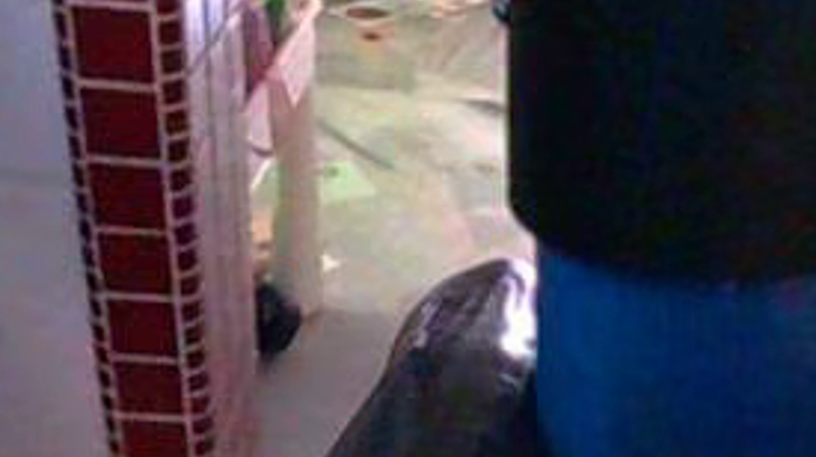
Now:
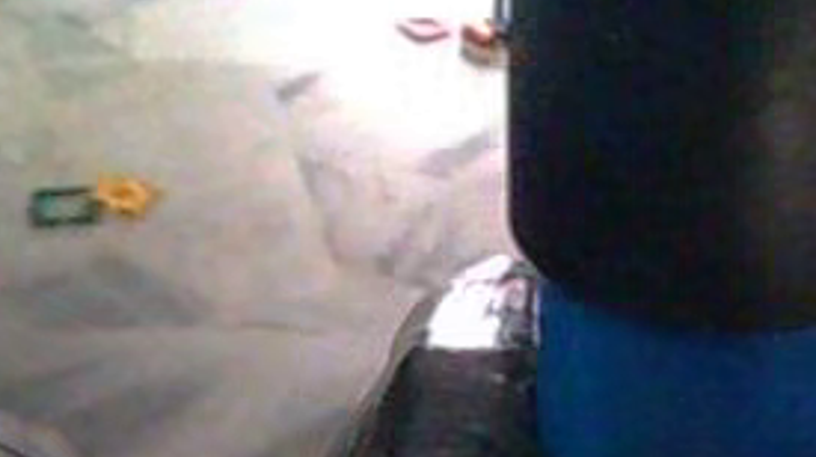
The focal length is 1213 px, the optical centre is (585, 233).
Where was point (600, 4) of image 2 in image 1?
on the gripper
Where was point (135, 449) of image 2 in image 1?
out of view
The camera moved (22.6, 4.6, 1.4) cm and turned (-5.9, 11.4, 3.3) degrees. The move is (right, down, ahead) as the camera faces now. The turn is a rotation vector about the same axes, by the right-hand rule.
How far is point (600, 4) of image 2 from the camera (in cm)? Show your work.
In image 1: it moves with the camera, so can't triangulate
Depth ≈ 5.9 cm
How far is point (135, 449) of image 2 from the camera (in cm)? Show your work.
In image 1: out of view, so can't triangulate
Depth ≈ 112.7 cm
